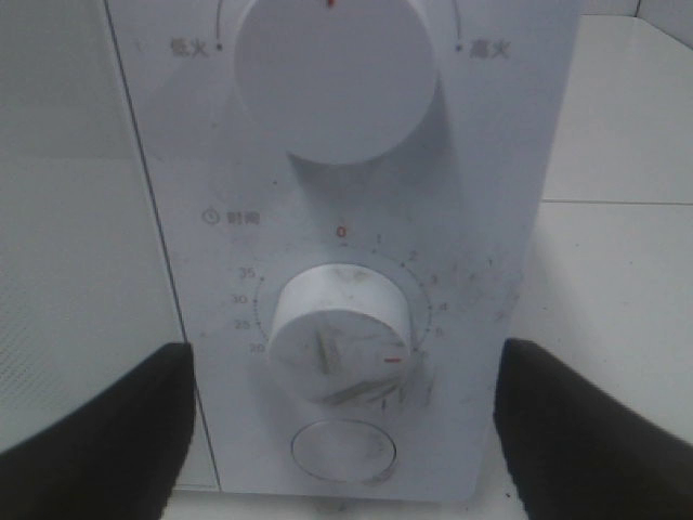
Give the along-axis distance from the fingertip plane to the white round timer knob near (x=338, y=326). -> 0.014 m
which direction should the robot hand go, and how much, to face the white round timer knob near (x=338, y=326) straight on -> Left 0.002 m, up 0.005 m
